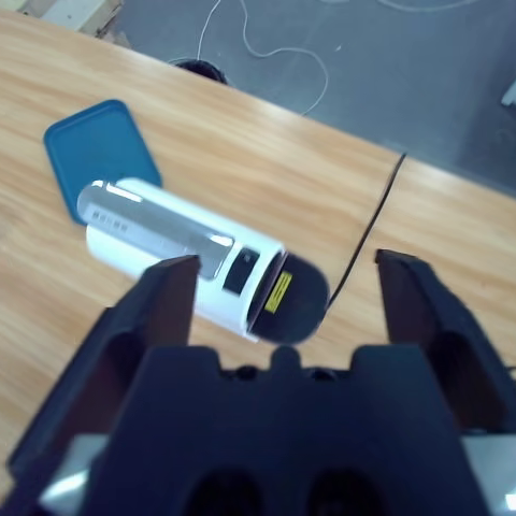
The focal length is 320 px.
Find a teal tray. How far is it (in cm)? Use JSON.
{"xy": [99, 145], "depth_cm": 60.3}
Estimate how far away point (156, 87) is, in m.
0.64
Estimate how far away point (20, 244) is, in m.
0.55
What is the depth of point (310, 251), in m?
0.55
